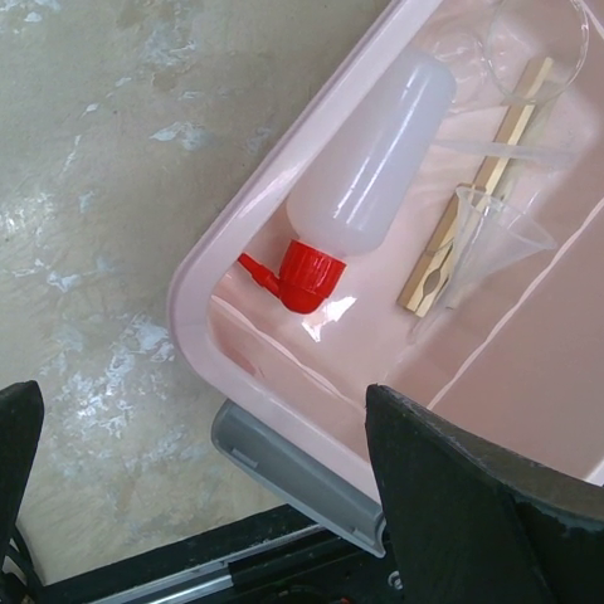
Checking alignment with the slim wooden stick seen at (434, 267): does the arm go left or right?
Right.
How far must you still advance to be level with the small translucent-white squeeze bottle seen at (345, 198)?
154 mm.
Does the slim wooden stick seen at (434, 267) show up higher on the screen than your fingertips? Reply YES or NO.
YES.
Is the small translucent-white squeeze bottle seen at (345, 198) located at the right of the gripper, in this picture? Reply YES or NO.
YES
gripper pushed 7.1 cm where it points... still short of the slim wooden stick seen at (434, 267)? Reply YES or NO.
YES
